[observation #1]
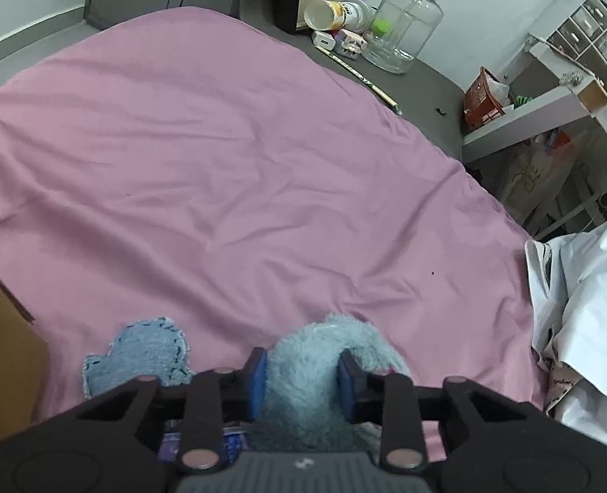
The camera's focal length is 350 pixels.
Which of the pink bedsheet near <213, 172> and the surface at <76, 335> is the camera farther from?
the pink bedsheet near <213, 172>
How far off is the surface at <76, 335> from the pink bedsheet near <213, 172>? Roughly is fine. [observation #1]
about 148 mm
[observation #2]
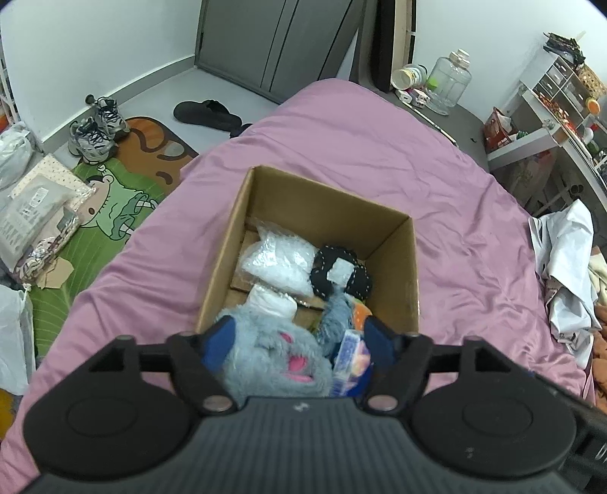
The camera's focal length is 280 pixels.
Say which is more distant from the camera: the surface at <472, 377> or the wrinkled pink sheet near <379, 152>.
the wrinkled pink sheet near <379, 152>
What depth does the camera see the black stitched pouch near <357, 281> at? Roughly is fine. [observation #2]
about 278 mm
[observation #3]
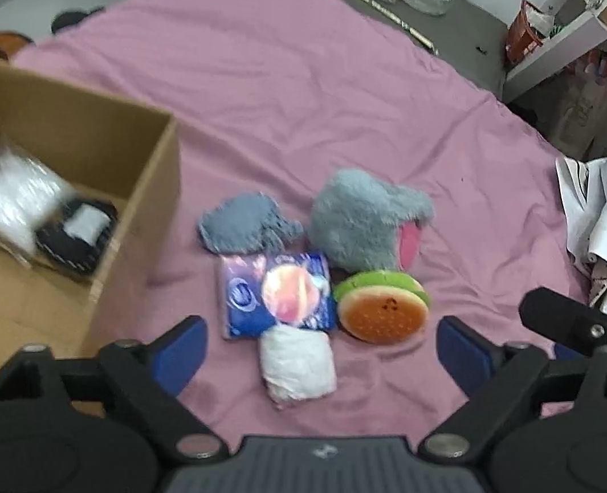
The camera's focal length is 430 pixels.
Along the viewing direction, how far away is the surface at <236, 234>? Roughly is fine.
about 279 mm
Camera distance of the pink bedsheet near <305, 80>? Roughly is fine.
about 411 mm
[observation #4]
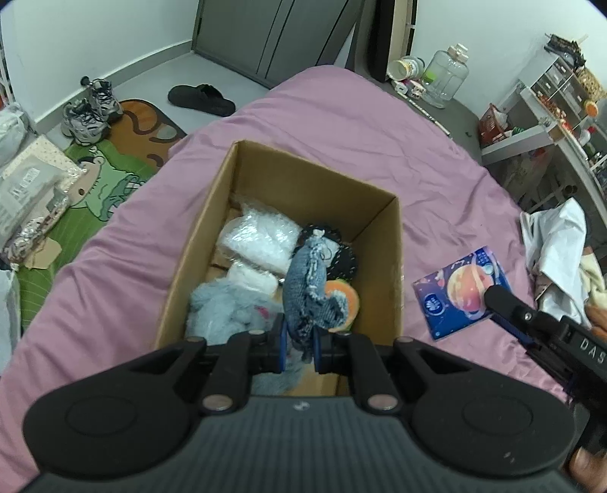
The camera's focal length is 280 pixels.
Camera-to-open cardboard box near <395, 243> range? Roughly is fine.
about 230 mm
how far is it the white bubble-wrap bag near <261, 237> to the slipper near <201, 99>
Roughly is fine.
about 955 mm
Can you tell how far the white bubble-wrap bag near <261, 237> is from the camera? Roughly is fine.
about 244 mm
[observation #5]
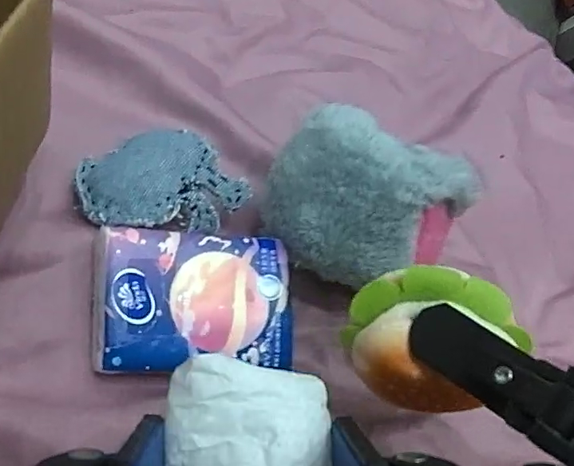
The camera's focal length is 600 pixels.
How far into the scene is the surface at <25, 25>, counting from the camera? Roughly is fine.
about 155 mm
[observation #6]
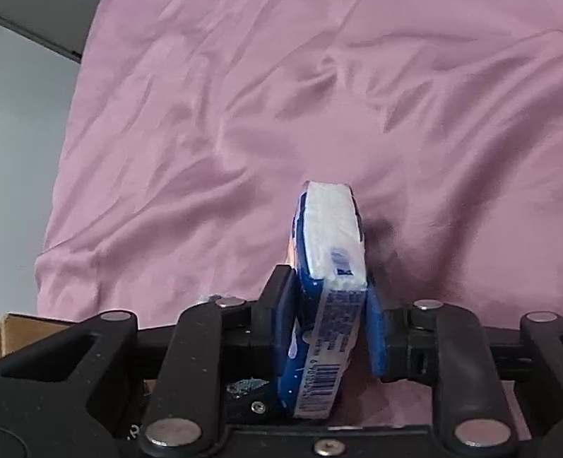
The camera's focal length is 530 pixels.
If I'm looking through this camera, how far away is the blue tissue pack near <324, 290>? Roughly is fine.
about 131 mm
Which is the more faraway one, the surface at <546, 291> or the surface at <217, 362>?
the surface at <546, 291>
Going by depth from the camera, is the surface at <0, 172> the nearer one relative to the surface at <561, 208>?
no
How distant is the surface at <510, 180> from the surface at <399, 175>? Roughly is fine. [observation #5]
about 190 mm
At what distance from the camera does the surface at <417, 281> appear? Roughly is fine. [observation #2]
about 216 mm
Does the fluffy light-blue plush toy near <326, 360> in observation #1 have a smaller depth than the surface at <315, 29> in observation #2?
yes
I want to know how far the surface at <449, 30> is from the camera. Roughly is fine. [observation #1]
about 685 mm
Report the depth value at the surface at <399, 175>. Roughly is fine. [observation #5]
about 209 mm
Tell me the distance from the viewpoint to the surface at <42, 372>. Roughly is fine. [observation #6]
about 79 mm
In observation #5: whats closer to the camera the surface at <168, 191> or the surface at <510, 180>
the surface at <168, 191>
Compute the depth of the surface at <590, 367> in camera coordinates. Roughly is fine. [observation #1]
about 240 mm
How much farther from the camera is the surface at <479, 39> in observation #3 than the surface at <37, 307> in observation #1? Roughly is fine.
573 mm
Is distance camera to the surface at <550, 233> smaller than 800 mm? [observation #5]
yes
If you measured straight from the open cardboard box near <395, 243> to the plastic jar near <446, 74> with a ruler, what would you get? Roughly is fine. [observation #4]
about 740 mm
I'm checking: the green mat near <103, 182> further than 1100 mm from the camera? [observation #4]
no
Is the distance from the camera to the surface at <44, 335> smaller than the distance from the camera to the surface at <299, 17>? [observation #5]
yes
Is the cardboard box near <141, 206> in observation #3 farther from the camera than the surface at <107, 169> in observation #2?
no
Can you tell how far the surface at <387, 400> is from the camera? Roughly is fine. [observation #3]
about 268 mm
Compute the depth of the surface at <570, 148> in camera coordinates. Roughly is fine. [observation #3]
about 800 mm
